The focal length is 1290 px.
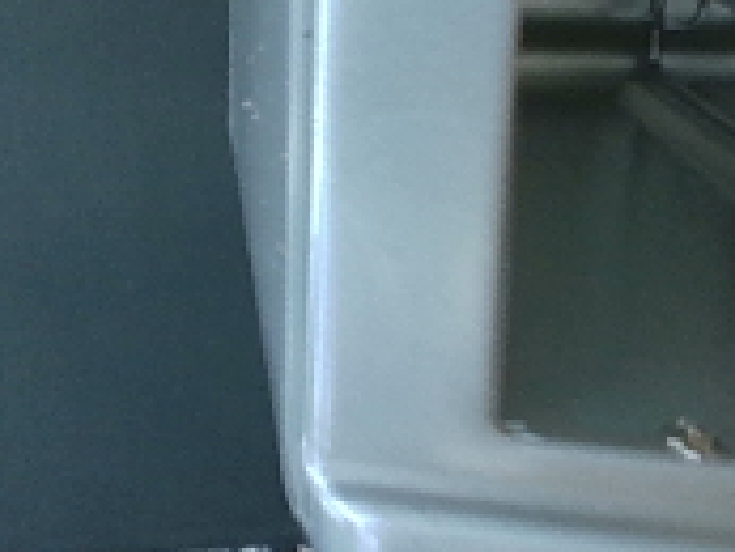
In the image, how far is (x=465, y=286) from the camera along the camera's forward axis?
0.155 m

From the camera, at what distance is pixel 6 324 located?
2.091ft

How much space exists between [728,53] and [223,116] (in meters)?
0.279

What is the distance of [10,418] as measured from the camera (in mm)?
669

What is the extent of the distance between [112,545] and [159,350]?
0.431ft

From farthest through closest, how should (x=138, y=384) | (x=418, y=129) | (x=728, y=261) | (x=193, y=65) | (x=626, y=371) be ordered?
(x=138, y=384)
(x=193, y=65)
(x=728, y=261)
(x=626, y=371)
(x=418, y=129)

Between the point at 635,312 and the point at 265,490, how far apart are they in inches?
21.26

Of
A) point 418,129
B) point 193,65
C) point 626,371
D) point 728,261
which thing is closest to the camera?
point 418,129

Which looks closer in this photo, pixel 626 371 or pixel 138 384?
pixel 626 371

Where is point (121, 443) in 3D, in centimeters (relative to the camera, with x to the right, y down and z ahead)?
(-12.7, 8.6, 68.6)

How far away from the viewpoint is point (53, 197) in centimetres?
59.8

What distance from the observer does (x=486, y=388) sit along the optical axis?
0.523 feet

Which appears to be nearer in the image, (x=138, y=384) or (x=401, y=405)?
(x=401, y=405)

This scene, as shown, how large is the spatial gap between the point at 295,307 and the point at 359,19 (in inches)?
1.64

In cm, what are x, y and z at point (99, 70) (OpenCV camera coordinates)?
(-11.6, -9.0, 56.3)

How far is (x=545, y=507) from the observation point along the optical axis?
16.1 centimetres

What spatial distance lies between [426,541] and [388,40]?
61mm

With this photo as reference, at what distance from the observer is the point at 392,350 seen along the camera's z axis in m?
0.159

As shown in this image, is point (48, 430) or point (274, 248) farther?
point (48, 430)

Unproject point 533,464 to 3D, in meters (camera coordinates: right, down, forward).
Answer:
(0.020, 0.023, 0.161)

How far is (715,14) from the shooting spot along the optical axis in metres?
0.355

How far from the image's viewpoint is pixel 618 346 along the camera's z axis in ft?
0.622
